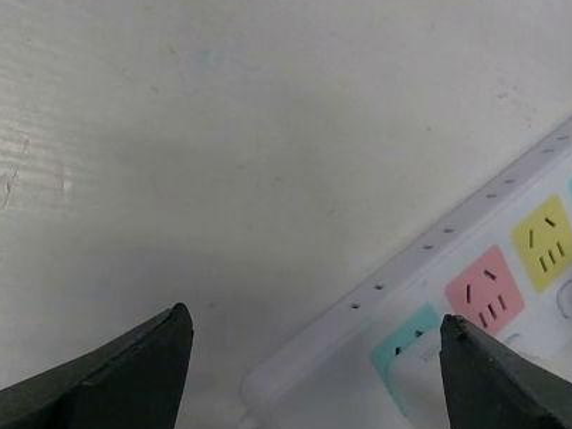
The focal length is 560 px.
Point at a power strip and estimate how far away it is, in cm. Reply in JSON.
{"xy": [515, 262], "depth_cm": 24.1}
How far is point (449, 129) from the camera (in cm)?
25.8
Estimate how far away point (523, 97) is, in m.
0.278
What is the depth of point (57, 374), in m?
0.097
